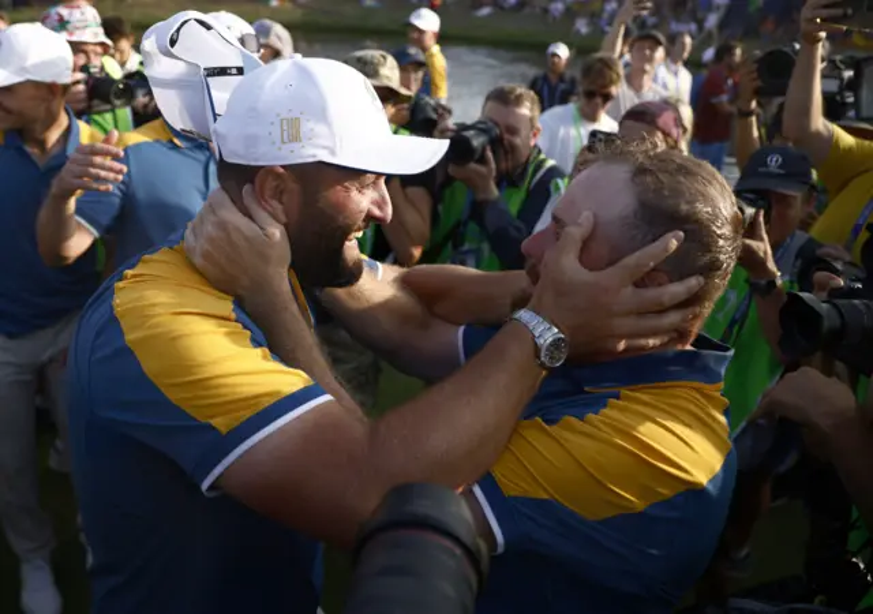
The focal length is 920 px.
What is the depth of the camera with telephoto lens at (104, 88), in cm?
400.4
